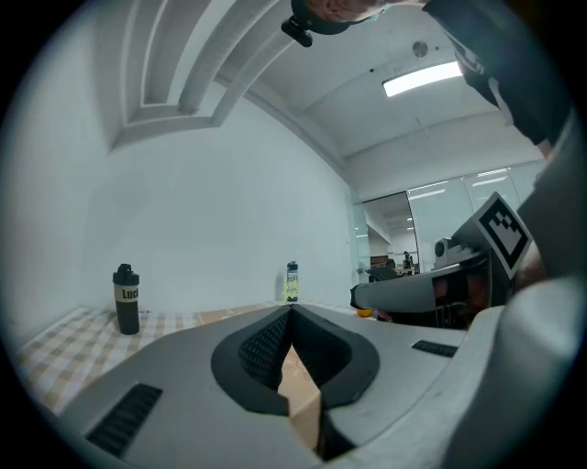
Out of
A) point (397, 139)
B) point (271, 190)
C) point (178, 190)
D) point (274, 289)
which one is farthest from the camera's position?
point (397, 139)

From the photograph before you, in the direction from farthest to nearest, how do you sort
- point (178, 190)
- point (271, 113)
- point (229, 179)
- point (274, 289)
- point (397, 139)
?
point (397, 139), point (271, 113), point (274, 289), point (229, 179), point (178, 190)

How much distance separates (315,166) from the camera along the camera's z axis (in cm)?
160.1

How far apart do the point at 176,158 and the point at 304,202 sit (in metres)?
1.042

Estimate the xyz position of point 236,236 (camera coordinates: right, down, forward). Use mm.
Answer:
(-332, 16, 758)

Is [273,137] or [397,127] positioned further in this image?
[397,127]

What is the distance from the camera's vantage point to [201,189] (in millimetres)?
641

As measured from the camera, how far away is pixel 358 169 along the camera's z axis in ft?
9.314

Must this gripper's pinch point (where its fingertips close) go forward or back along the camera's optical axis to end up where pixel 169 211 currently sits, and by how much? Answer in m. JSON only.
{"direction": "forward", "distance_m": 0.404}

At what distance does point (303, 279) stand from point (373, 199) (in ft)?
8.095

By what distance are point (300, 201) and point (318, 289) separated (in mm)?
838

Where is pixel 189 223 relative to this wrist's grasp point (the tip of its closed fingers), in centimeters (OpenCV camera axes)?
(-51.9, -10.7, 47.1)

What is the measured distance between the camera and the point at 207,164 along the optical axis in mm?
674

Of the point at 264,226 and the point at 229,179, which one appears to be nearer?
the point at 229,179

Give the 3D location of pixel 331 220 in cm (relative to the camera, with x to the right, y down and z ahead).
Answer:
(46.1, -17.0, 166.0)

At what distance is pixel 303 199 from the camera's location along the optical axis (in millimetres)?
1289

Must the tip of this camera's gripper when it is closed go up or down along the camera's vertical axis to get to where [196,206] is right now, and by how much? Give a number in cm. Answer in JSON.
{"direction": "up", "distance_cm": 19.5}

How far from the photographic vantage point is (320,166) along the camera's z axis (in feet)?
5.588

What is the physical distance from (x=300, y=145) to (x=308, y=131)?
2.691 feet

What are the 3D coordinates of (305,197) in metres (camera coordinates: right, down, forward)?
(0.116, -0.362, 1.328)

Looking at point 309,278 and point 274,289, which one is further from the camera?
point 309,278

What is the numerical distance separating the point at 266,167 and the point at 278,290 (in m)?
0.929

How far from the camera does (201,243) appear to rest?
0.612 meters

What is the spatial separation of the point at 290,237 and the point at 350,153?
296.8 cm

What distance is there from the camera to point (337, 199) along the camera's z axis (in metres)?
1.912

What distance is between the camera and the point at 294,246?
3.620 feet

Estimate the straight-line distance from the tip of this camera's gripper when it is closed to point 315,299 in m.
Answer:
1.230
